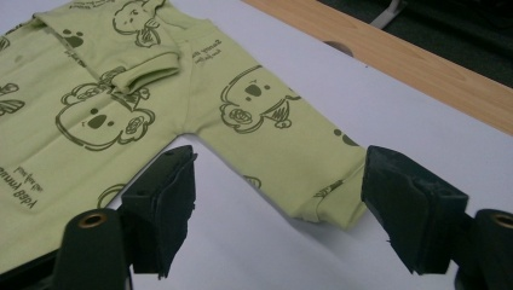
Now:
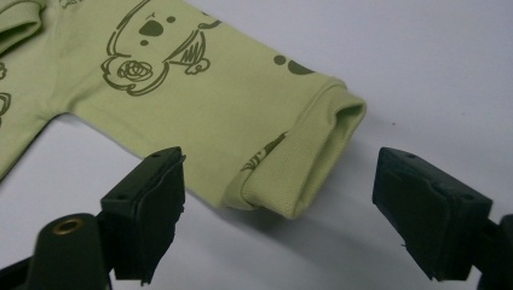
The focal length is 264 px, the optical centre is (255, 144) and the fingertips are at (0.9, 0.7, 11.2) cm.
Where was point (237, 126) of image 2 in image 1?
[307, 168]
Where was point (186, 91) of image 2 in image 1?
[275, 138]
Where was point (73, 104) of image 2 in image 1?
[200, 129]
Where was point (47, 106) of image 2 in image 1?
[181, 127]
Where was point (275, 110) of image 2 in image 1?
[332, 164]
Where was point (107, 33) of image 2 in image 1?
[222, 85]
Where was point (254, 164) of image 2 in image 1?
[324, 194]
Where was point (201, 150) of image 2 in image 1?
[283, 179]
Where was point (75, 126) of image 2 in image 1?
[195, 143]
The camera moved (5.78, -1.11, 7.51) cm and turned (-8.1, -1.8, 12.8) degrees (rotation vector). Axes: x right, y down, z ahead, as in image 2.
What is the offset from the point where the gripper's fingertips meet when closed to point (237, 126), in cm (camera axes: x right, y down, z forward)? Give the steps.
Match in image 1: (307, 168)
Lens distortion: small
Without the rotation = (307, 168) rotated by (8.1, 1.8, -12.8) degrees = (316, 118)
Disparity in x = 316 - 237 = 79 px
Pixels from centre = 316 - 255 = 61 px
Depth = (focal length × move right - pixels from centre × move ahead) / disparity = (264 × 5.78 - 61 × 7.51) / 79 = (1525.92 - 458.11) / 79 = 1067.81 / 79 = 13.5 cm
Right of the camera = (x - centre x) × depth / focal length = (237 - 255) × 13.5 / 264 = -0.9 cm
Down from the camera = (y - centre y) × depth / focal length = (126 - 144) × 13.5 / 264 = -0.9 cm
From the fingertips = (right, down, depth) - fingertips = (-0.9, -0.9, 13.5) - (0.9, 0.7, 11.2) = (-1.8, -1.6, 2.3) cm
Between the fingers? no
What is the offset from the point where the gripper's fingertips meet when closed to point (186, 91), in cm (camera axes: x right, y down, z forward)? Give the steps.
Match in image 1: (275, 138)
Lens distortion: small
Without the rotation = (275, 138) rotated by (8.1, 1.8, -12.8) degrees = (278, 95)
Disparity in x = 278 - 186 = 92 px
Pixels from centre = 278 - 255 = 23 px
Depth = (focal length × move right - pixels from centre × move ahead) / disparity = (264 × 5.78 - 23 × 7.51) / 92 = (1525.92 - 172.73) / 92 = 1353.19 / 92 = 14.7 cm
Right of the camera = (x - centre x) × depth / focal length = (186 - 255) × 14.7 / 264 = -3.8 cm
Down from the camera = (y - centre y) × depth / focal length = (91 - 144) × 14.7 / 264 = -3.0 cm
From the fingertips = (right, down, depth) - fingertips = (-3.8, -3.0, 14.7) - (0.9, 0.7, 11.2) = (-4.7, -3.7, 3.5) cm
Between the fingers? no
